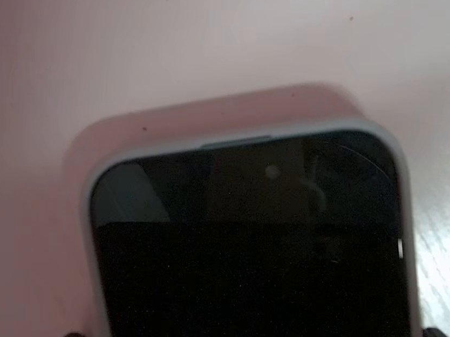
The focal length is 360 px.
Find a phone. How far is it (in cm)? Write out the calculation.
Location: (250, 232)
Edge pixels: (101, 319), (415, 289)
Size in pixels = sqrt((415 - 101)^2 + (319 - 289)^2) = 315 px
Physical size: about 7.4 cm
Distance from the camera = focal length * physical size / size in pixels = 360 * 7.4 / 315 = 8.5 cm
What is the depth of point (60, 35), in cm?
8.7
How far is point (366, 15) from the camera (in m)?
0.085
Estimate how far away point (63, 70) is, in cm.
8.8
